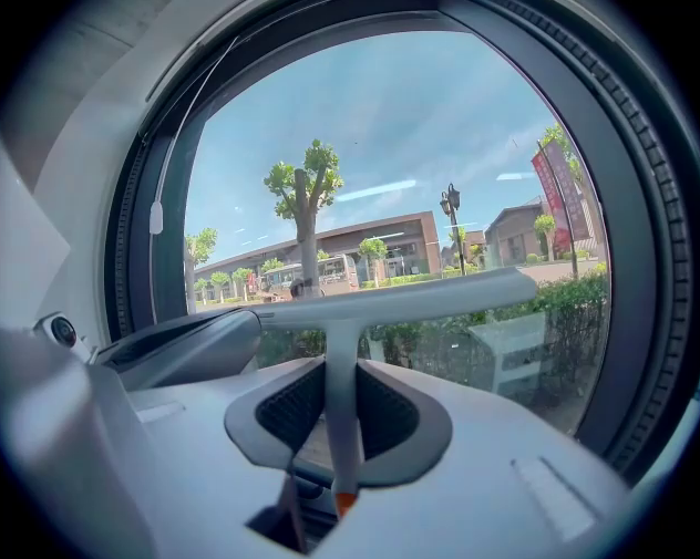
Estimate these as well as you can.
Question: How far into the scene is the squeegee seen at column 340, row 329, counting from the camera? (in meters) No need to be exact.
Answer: Looks like 0.11 meters.

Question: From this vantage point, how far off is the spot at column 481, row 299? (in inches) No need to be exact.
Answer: Maybe 4 inches.

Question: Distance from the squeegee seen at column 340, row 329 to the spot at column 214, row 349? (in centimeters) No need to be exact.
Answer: Close to 7 centimeters.

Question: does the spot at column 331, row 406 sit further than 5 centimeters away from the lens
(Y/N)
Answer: Y

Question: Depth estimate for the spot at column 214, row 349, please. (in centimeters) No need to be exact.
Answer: 7 centimeters or so.

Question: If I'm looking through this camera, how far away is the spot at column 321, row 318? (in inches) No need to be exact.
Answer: The depth is 4 inches.

